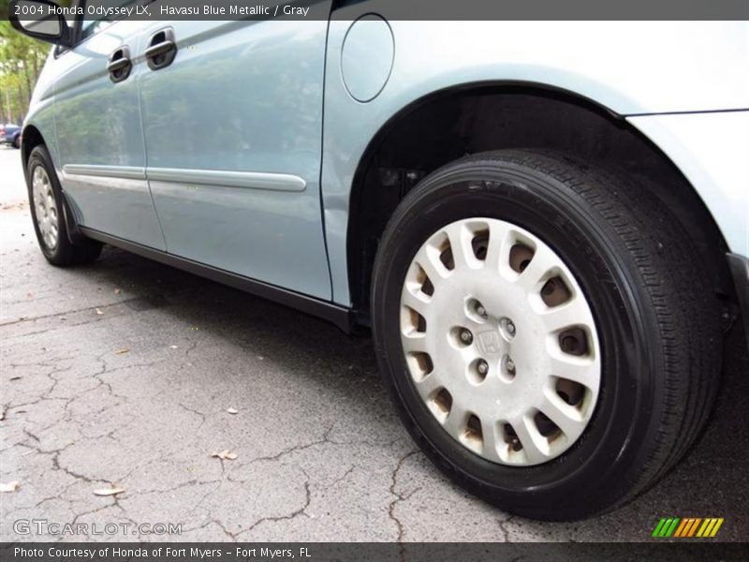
> What distance is there between the silver hubcap at (x=501, y=342) and the tire at (x=616, y=333), in m?
0.22m
> Tell me how wide the silver hubcap at (x=501, y=342) is. (Unit: m)
0.43m
